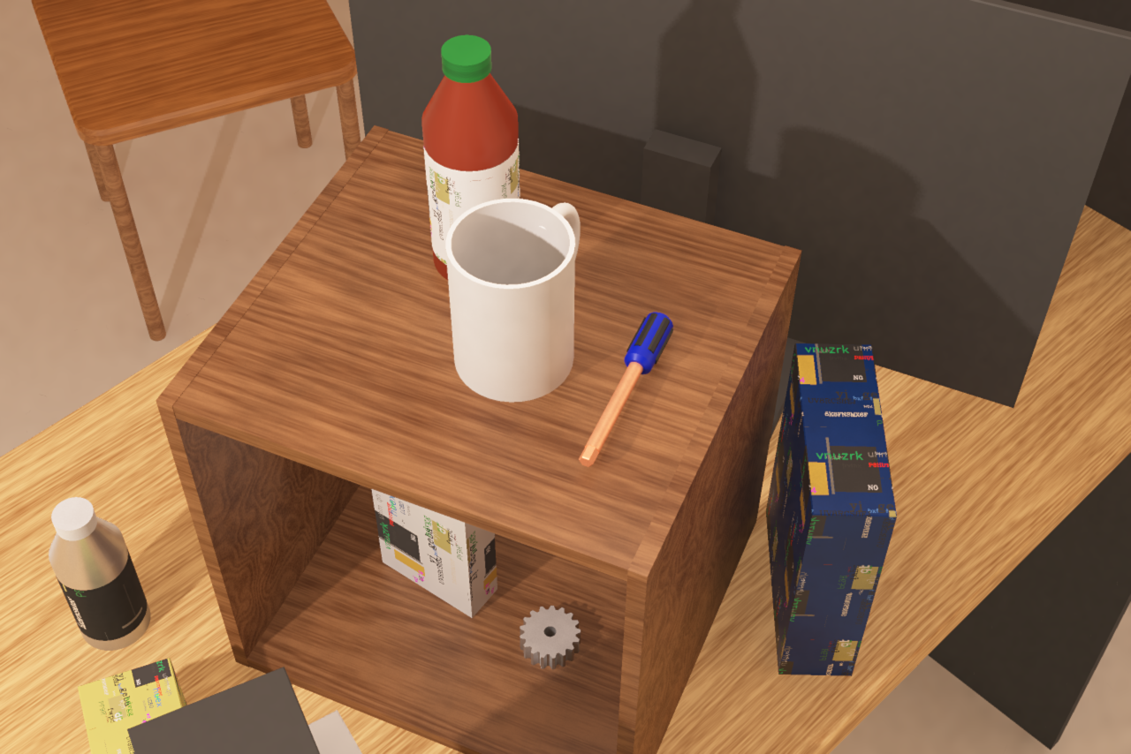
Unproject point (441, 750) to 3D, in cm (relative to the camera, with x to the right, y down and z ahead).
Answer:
(-9.4, 28.2, 116.1)

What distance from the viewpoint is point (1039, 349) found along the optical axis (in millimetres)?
1432

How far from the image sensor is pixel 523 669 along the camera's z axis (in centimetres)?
119.4

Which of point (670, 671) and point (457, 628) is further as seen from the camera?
point (457, 628)

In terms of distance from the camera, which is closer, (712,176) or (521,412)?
(521,412)

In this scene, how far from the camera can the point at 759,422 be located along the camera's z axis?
1128 mm

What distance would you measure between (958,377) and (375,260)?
1.657 ft

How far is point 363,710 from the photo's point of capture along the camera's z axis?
1.178m

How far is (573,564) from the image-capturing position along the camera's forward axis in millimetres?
1258

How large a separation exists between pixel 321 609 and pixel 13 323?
1630mm

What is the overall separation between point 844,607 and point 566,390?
0.302 metres

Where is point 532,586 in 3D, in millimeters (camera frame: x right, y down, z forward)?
(-27, 170, 1244)

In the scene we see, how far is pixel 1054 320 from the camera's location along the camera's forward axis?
145.5 cm

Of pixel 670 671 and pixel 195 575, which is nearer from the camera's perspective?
pixel 670 671

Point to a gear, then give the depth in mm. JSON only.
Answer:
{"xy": [550, 637], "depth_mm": 1192}

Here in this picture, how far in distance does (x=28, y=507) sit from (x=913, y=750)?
4.291 feet

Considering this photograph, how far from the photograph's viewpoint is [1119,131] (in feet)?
4.858

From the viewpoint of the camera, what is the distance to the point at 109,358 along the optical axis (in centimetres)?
259.5

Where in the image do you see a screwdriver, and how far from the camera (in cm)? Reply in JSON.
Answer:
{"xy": [636, 365], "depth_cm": 97.1}
